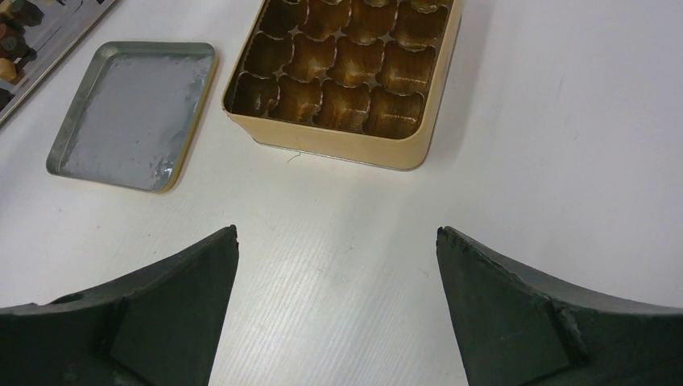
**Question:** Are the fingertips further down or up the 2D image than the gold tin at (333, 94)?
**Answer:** down

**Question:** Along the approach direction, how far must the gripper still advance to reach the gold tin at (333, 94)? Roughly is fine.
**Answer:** approx. 18 centimeters

